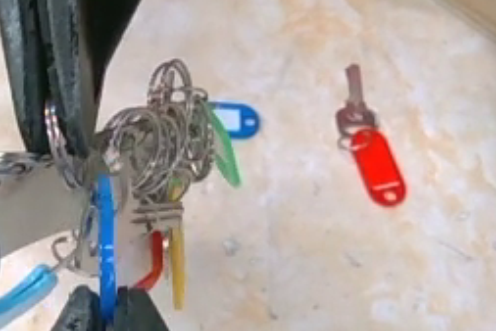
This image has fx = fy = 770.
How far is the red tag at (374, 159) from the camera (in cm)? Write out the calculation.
Physical size ≈ 4.8 cm
Endpoints: (361, 130), (395, 205)
Apparent size = √((395 - 361)² + (205 - 130)²) = 82 px
Distance = focal length × physical size / apparent size = 770 × 4.8 / 82 = 45.1 cm
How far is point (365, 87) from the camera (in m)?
0.460
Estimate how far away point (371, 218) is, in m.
0.421
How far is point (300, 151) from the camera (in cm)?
44.1
